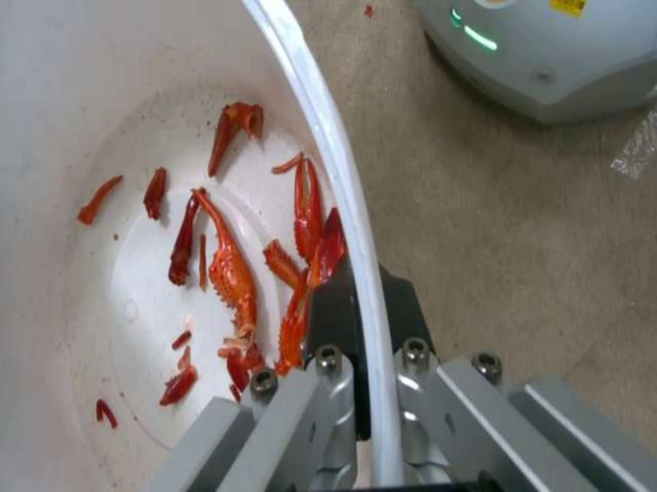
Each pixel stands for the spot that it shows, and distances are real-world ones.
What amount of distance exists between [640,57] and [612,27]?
50 mm

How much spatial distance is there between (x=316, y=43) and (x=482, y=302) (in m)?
0.577

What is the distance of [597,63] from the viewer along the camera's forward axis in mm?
450

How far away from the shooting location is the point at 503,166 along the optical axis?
2.139ft

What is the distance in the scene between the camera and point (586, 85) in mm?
476

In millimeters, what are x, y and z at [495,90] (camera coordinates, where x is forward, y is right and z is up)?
(593, 299, 211)

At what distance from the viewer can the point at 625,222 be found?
1.898 ft

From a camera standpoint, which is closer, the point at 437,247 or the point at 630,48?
the point at 630,48

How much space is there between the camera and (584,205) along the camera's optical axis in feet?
1.970

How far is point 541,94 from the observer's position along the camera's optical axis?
0.520 metres

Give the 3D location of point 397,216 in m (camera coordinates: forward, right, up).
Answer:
(0.724, 0.150, 0.050)

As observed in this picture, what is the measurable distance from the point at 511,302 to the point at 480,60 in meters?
0.337

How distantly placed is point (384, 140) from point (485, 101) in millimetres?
209

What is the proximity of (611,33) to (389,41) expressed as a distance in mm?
412

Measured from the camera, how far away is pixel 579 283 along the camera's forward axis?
0.599 metres

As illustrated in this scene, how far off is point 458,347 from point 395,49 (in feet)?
1.633

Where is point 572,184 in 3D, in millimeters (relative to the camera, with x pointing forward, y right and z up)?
(609, 449, 88)

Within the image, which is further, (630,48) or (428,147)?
(428,147)

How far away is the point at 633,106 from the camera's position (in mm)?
547

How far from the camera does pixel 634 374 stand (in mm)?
568

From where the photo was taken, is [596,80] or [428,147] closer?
[596,80]
